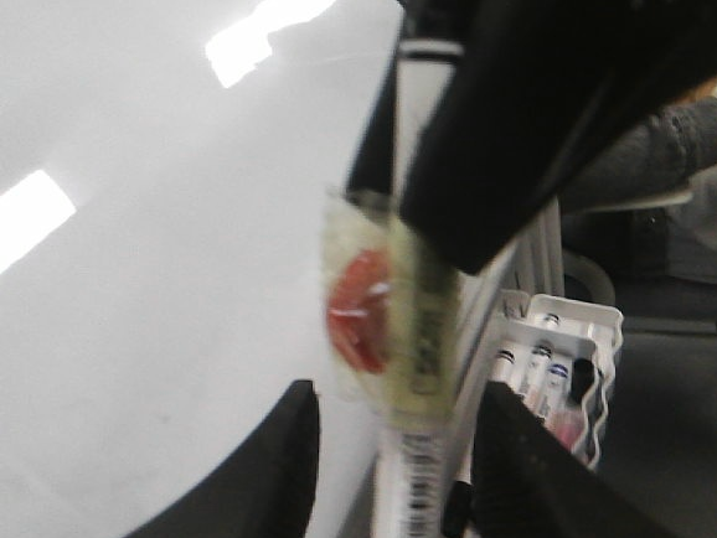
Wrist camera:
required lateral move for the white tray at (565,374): right
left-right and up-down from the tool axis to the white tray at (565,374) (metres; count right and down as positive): (0.126, 0.169)
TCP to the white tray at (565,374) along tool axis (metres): 0.287
